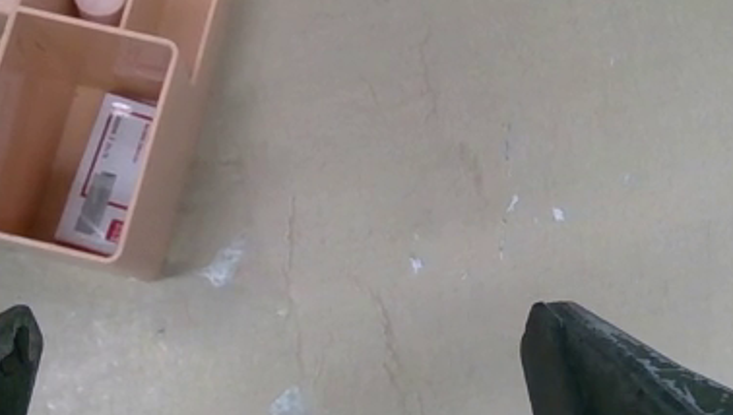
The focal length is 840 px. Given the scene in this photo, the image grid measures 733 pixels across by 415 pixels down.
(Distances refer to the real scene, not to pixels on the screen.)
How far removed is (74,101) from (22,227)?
0.204 feet

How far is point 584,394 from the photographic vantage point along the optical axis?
130 mm

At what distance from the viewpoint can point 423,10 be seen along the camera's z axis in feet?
1.326

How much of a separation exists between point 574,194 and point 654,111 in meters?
0.059

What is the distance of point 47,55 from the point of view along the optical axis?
1.091ft

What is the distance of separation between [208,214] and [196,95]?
0.182 ft

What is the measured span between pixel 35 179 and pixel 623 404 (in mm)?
296

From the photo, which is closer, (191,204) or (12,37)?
(12,37)

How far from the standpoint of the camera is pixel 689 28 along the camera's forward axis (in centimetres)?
41.4

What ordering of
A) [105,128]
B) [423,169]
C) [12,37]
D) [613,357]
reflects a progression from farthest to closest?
[423,169] → [105,128] → [12,37] → [613,357]

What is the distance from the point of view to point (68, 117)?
37.1cm

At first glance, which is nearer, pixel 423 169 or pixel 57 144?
pixel 57 144

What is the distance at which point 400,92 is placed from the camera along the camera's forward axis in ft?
1.301

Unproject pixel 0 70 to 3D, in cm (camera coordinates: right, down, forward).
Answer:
(-13.2, -4.9, 29.5)

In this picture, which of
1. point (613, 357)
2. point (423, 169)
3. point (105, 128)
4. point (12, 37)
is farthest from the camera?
point (423, 169)

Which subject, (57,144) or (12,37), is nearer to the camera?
(12,37)

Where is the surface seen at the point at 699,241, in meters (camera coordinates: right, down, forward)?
(0.156, 0.016, 0.397)

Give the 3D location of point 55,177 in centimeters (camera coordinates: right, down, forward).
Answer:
(-13.9, -1.4, 36.6)

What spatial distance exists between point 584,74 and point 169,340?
232 mm

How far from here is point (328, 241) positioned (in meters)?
0.382

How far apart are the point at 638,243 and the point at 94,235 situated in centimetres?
24.8

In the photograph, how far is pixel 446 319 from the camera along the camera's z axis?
381 millimetres

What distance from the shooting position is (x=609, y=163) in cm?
39.9
